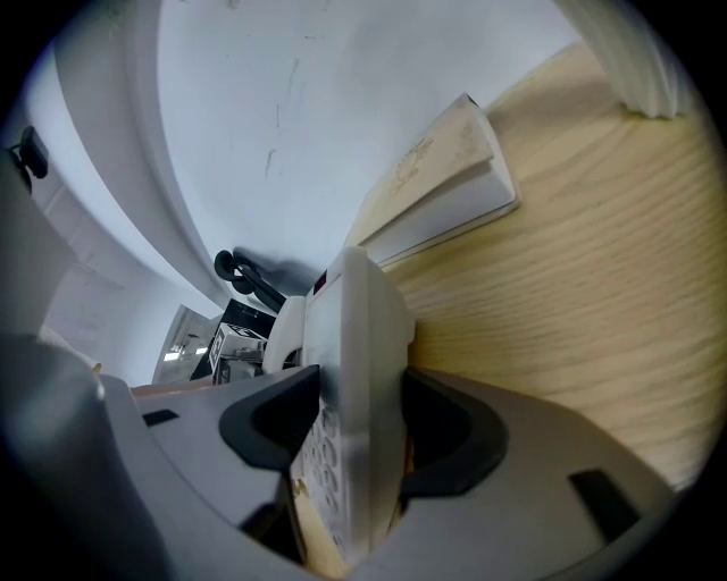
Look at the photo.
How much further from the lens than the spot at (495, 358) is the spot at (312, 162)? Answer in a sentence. Along the optical axis, the spot at (312, 162) is offset behind the spot at (495, 358) by 19.4 cm.
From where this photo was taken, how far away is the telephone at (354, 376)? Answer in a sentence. The z-distance from the camera to the telephone at (354, 376) is 7.2 cm.
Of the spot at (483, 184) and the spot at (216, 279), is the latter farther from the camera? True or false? true
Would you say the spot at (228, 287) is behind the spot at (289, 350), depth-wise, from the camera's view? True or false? true
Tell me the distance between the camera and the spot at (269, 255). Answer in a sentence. In camera coordinates, the spot at (269, 255) has a depth of 63.0 cm.
